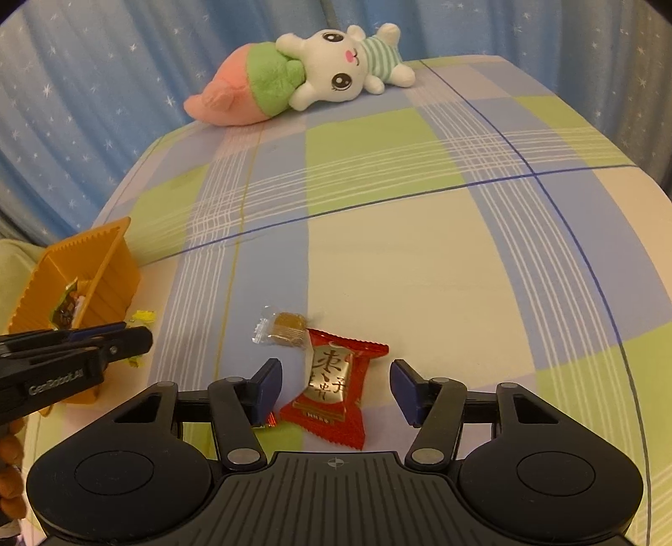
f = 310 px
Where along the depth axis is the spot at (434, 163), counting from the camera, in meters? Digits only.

0.278

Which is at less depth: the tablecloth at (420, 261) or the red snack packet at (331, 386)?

red snack packet

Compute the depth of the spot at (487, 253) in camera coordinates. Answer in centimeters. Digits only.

21.1

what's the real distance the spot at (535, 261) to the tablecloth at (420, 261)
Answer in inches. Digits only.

3.5

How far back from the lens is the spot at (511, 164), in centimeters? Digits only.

25.3

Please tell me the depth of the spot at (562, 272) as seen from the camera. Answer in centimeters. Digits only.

18.4

